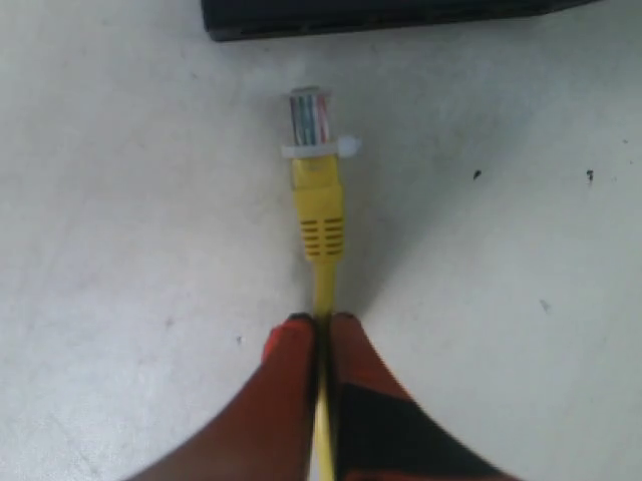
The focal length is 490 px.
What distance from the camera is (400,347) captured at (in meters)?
0.139

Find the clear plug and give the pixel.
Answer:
(312, 122)

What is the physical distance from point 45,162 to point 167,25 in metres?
0.041

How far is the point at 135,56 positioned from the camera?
110 mm

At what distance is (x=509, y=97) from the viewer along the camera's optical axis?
126 millimetres

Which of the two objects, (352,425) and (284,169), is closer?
(352,425)

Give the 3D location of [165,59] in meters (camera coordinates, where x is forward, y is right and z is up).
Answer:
(0.111, -0.034, 0.035)

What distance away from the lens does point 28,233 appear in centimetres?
11.5

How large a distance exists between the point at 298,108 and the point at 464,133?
0.046 meters

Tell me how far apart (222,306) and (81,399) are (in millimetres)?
43

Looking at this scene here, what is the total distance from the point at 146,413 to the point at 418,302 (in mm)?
78

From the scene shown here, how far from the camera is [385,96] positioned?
0.121 meters

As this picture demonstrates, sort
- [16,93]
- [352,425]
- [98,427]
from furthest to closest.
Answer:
[98,427], [16,93], [352,425]

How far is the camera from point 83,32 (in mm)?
107

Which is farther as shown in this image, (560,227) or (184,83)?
(560,227)

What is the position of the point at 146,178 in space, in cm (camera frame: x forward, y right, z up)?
(11.6, -4.0, 0.9)

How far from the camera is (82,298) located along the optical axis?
4.76 inches

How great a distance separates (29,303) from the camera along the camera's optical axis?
0.392ft
